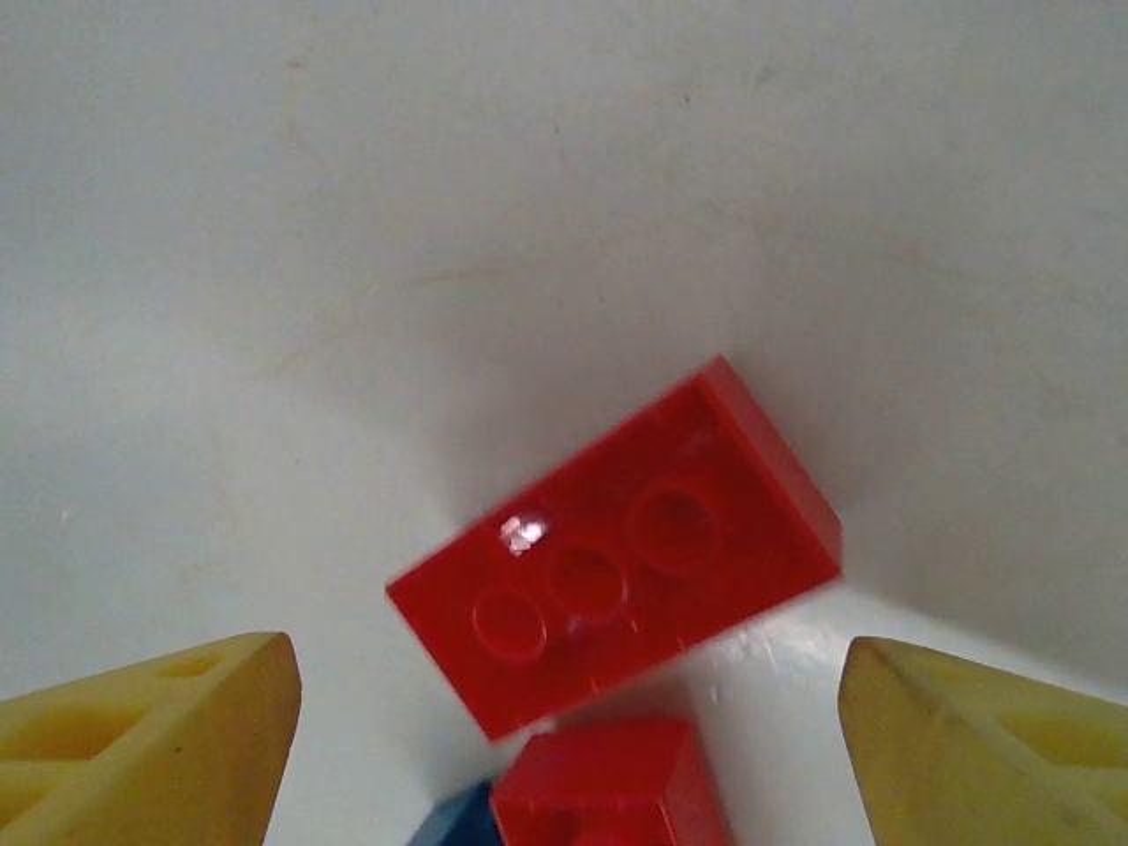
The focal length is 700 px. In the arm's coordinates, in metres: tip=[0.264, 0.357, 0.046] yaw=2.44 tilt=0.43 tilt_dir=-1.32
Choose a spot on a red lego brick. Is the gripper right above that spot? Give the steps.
Red lego brick: at (617, 566)
Going straight down, the gripper lands at: (592, 637)
Error right in the image ≈ 0.004 m
Error up in the image ≈ 0.012 m
Image right, in the arm's axes = (cos(yaw), sin(yaw)) = (cos(2.44), sin(2.44)) = (-0.764, 0.645)
Image up, in the arm's axes = (-sin(yaw), cos(yaw)) = (-0.645, -0.764)
Move = error right * image right + error up * image up = 0.004 * (-0.764, 0.645) + 0.012 * (-0.645, -0.764) = (-0.011, -0.007) m
Target = tip + move = (0.264, 0.357) + (-0.011, -0.007) = (0.253, 0.350) m
Distance to move = sqrt((-0.011)^2 + (-0.007)^2) = 0.013 m
Lined up (within 0.02 m)? 0.013 < 0.02, so yes
